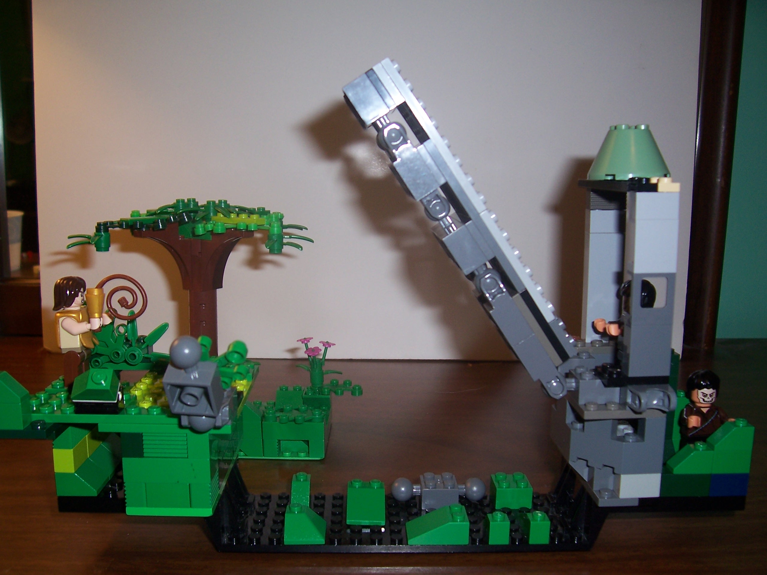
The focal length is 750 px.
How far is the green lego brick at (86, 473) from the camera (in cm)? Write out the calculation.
Endpoints: (56, 494), (114, 457)
Real span ≈ 2.8 cm
Span in pixels = sqrt((114 - 56)^2 + (494 - 457)^2) = 69 px
Distance from the camera = focal length * real span / span in pixels = 750 * 2.8 / 69 = 30.4 cm
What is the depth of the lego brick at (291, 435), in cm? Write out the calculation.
Endpoints: (262, 432), (329, 432)
Real span ≈ 3.6 cm
Span in pixels = 329 - 262 = 67 px
Distance from the camera = focal length * real span / span in pixels = 750 * 3.6 / 67 = 40.3 cm
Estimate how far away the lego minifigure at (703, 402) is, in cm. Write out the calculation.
Endpoints: (705, 369), (705, 441)
Real span ≈ 3.0 cm
Span in pixels = 441 - 369 = 72 px
Distance from the camera = focal length * real span / span in pixels = 750 * 3.0 / 72 = 31.2 cm
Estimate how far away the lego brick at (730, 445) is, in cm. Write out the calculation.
Endpoints: (736, 418), (736, 473)
Real span ≈ 2.2 cm
Span in pixels = 473 - 418 = 55 px
Distance from the camera = focal length * real span / span in pixels = 750 * 2.2 / 55 = 30.0 cm
